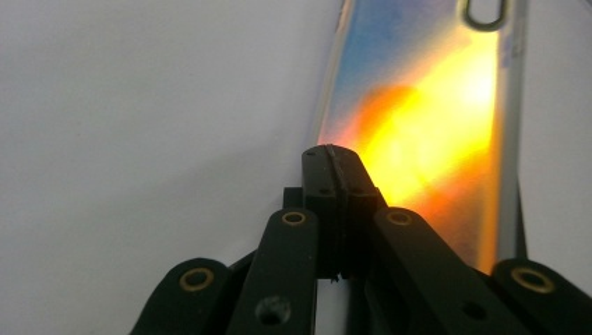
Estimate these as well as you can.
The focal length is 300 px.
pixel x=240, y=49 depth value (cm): 13.3
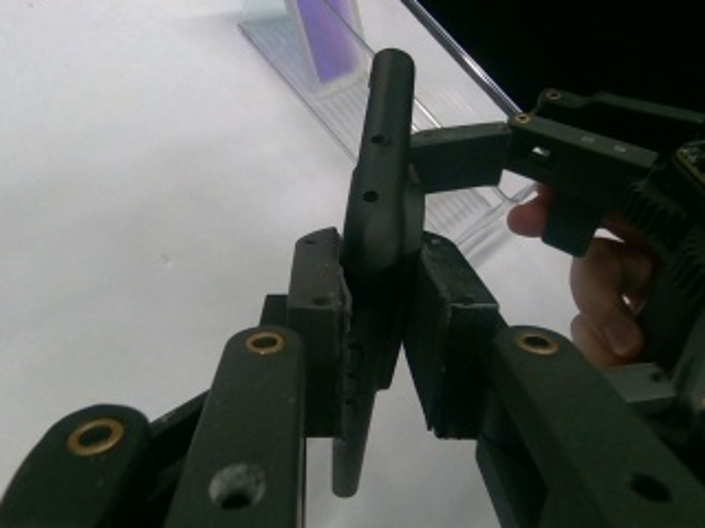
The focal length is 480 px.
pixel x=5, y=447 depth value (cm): 18.3
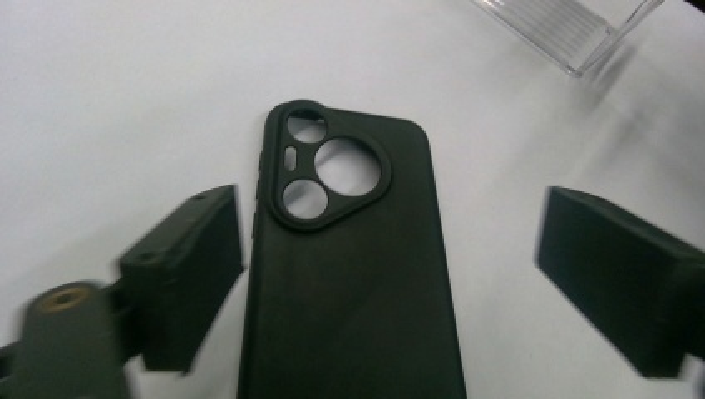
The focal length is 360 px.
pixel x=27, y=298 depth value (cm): 11.6
